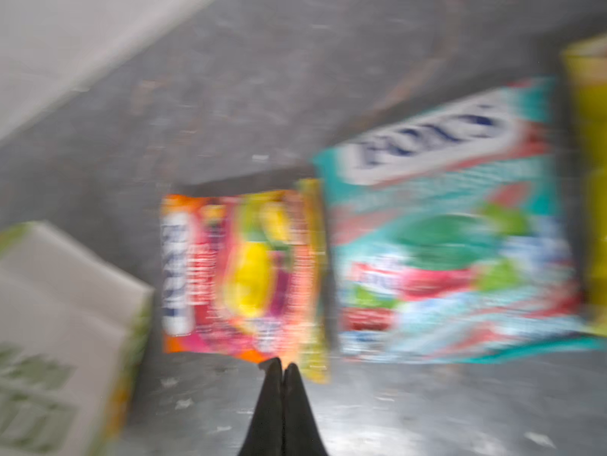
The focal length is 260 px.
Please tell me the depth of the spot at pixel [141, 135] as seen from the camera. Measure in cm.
Approximately 26.2 cm
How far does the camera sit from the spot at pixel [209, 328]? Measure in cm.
Approximately 19.6 cm
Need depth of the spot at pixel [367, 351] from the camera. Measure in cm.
Approximately 17.3 cm
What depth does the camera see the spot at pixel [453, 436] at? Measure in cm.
Approximately 17.6 cm
